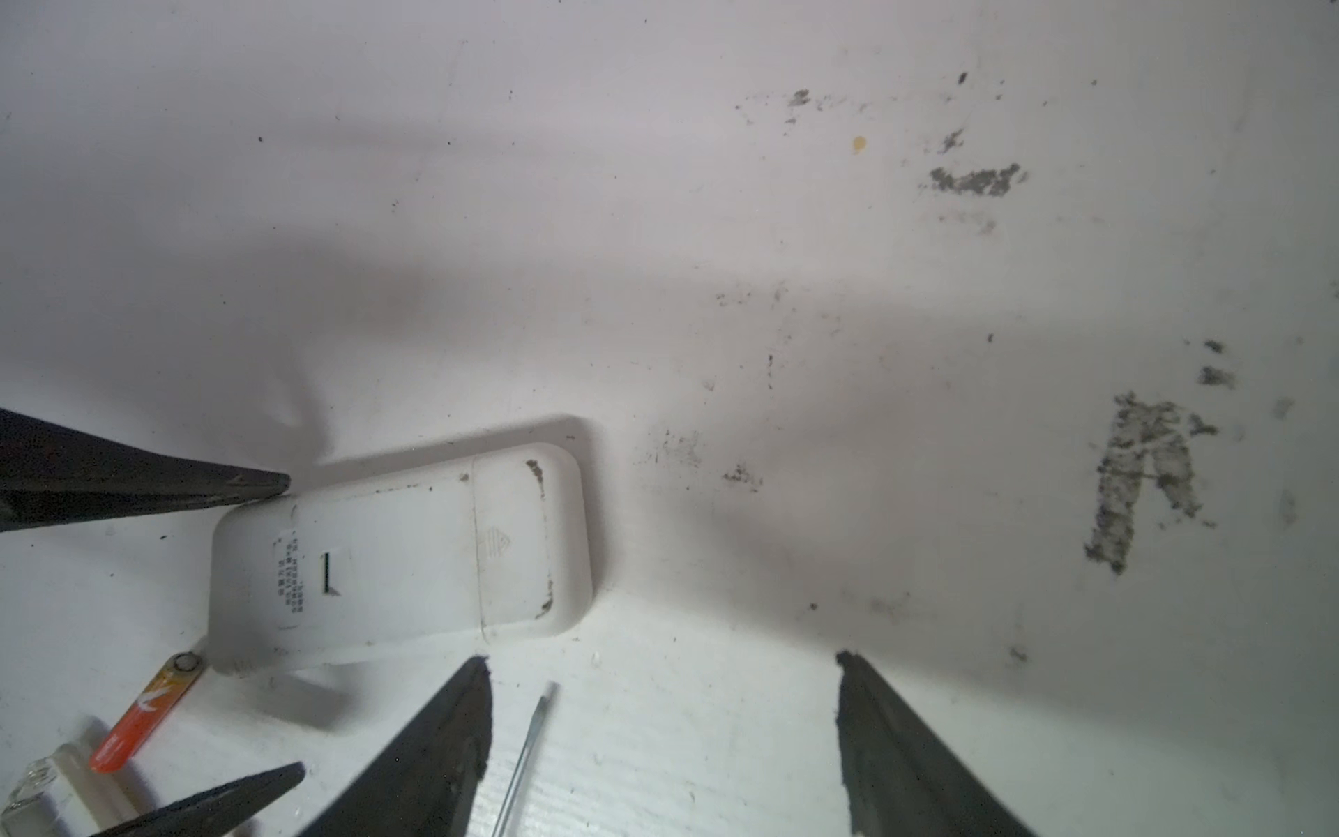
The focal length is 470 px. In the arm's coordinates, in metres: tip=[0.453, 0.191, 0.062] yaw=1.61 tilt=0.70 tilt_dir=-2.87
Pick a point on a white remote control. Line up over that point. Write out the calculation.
White remote control: at (399, 552)
Spot straight below the gripper: (694, 626)
Gap right in the image ~ -0.090 m
Gap up in the image ~ 0.021 m
Image right, in the arm's axes = (cos(yaw), sin(yaw)) = (cos(1.61), sin(1.61)) = (-0.039, 0.999)
Image up, in the arm's axes = (-sin(yaw), cos(yaw)) = (-0.999, -0.039)
Move = gap right * image right + gap up * image up = -0.090 * (-0.039, 0.999) + 0.021 * (-0.999, -0.039) = (-0.017, -0.091) m
Goal = tip + move = (0.453, 0.191) + (-0.017, -0.091) = (0.436, 0.100) m
Distance to move = sqrt((-0.017)**2 + (-0.091)**2) = 0.093 m
Already lined up (within 0.02 m)? 0.093 >= 0.02, so no
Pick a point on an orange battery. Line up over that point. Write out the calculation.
Orange battery: at (144, 713)
Spot straight below the gripper: (694, 626)
Gap right in the image ~ -0.195 m
Gap up in the image ~ -0.032 m
Image right, in the arm's axes = (cos(yaw), sin(yaw)) = (cos(1.61), sin(1.61)) = (-0.039, 0.999)
Image up, in the arm's axes = (-sin(yaw), cos(yaw)) = (-0.999, -0.039)
Move = gap right * image right + gap up * image up = -0.195 * (-0.039, 0.999) + (-0.032) * (-0.999, -0.039) = (0.040, -0.194) m
Goal = tip + move = (0.453, 0.191) + (0.040, -0.194) = (0.493, -0.003) m
Distance to move = sqrt(0.040**2 + (-0.194)**2) = 0.198 m
Already lined up (within 0.02 m)? 0.198 >= 0.02, so no
